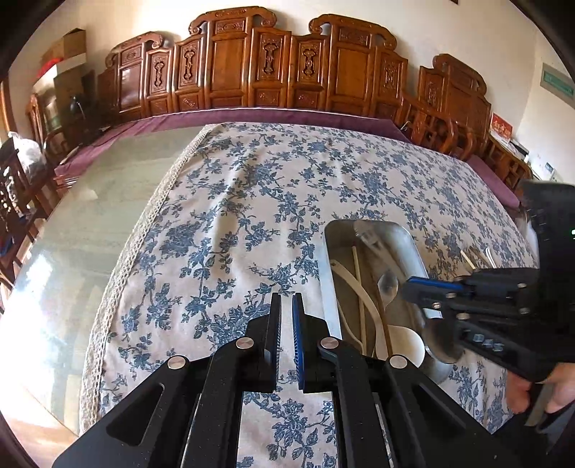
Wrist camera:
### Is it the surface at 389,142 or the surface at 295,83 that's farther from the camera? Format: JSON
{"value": "surface at 295,83"}

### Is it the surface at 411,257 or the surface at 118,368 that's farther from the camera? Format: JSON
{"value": "surface at 411,257"}

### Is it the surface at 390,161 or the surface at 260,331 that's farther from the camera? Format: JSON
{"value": "surface at 390,161"}

